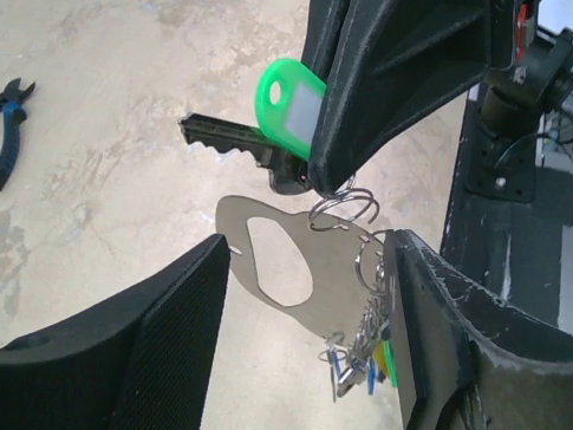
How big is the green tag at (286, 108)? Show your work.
True span ≈ 2.2 cm
Endpoints: (278, 143), (297, 62)
Span in pixels = √((297 - 278)² + (143 - 62)²) = 83 px
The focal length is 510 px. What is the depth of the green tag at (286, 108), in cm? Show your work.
Distance = focal length · true span / span in pixels = 510 · 2.2 / 83 = 13.5 cm
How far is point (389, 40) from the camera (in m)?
0.154
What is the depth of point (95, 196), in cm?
53.2
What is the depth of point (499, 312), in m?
0.087
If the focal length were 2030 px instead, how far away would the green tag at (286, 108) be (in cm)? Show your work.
Distance = focal length · true span / span in pixels = 2030 · 2.2 / 83 = 53.8 cm
